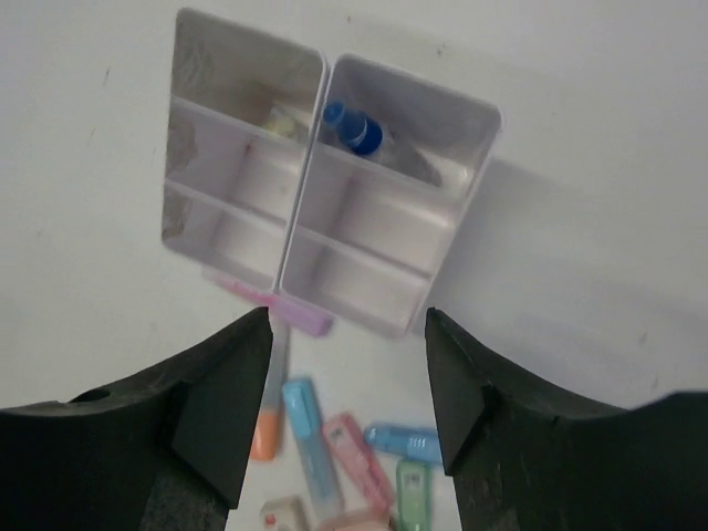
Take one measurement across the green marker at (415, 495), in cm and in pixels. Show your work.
Physical span ≈ 2.4 cm
Edge pixels: (398, 496), (428, 495)
Apparent span = √((428 − 398)² + (496 − 495)²) = 30 px
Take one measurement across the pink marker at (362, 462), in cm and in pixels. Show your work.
Physical span ≈ 2.5 cm
Edge pixels: (347, 471), (374, 456)
Apparent span = √((374 − 347)² + (471 − 456)²) = 31 px
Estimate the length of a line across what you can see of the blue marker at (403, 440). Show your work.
Physical span ≈ 2.3 cm
Edge pixels: (401, 455), (406, 427)
Apparent span = √((406 − 401)² + (455 − 427)²) = 28 px
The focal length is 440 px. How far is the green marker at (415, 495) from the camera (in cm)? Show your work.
Depth = focal length × physical span / apparent span = 440 × 2.4 / 30 = 35.2 cm
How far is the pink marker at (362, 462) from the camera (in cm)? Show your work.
Depth = focal length × physical span / apparent span = 440 × 2.5 / 31 = 35.5 cm
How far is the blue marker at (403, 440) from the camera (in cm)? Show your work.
Depth = focal length × physical span / apparent span = 440 × 2.3 / 28 = 36.1 cm
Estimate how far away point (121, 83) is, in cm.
38.7
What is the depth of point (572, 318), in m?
0.337
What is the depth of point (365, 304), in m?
0.358
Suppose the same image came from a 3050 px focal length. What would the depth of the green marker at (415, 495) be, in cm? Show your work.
Depth = focal length × physical span / apparent span = 3050 × 2.4 / 30 = 244.0 cm
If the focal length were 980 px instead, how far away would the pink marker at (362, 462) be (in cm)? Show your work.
Depth = focal length × physical span / apparent span = 980 × 2.5 / 31 = 79.0 cm
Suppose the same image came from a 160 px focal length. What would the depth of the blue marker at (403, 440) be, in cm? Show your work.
Depth = focal length × physical span / apparent span = 160 × 2.3 / 28 = 13.1 cm
